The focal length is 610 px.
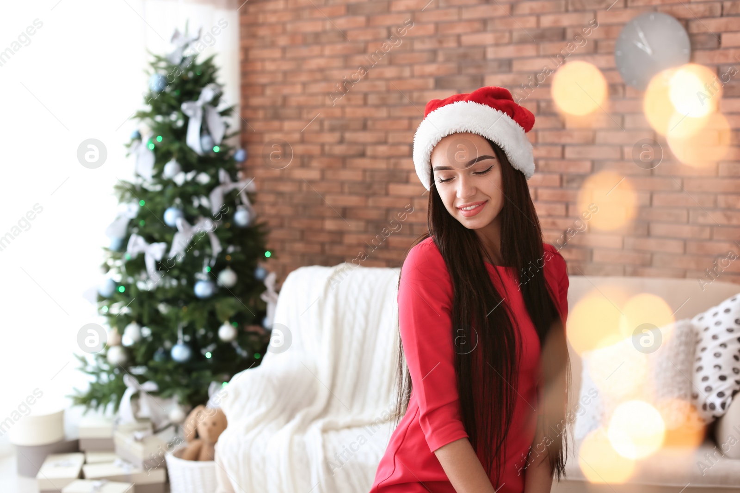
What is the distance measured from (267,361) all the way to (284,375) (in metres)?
0.17

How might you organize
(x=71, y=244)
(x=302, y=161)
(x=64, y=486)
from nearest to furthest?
1. (x=64, y=486)
2. (x=71, y=244)
3. (x=302, y=161)

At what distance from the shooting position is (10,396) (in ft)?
9.29

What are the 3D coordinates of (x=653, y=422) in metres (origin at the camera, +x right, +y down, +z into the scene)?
(0.96, 0.59, 2.05)

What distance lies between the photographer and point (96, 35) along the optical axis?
3.02 metres

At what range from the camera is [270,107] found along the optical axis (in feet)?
12.2

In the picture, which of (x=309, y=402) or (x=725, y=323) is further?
(x=309, y=402)

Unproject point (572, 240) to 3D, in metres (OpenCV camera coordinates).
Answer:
(0.97, -0.03, 2.90)

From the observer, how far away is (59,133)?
2889mm

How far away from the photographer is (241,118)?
3834mm

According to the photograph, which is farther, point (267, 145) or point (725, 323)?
point (267, 145)

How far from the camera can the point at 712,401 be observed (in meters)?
2.04

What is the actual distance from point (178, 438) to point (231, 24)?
7.88 feet

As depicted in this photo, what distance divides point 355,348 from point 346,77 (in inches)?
63.0

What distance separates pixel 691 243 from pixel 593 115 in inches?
28.2

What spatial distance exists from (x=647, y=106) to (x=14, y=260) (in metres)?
2.96

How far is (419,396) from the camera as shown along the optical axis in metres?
1.16

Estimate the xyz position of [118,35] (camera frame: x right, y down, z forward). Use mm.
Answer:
(-1282, -1076, 3092)

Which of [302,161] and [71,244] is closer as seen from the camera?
[71,244]

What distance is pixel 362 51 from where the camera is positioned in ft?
11.1

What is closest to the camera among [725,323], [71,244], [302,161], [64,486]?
[725,323]

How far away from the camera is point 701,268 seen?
267 centimetres

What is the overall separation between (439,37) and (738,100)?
55.3 inches
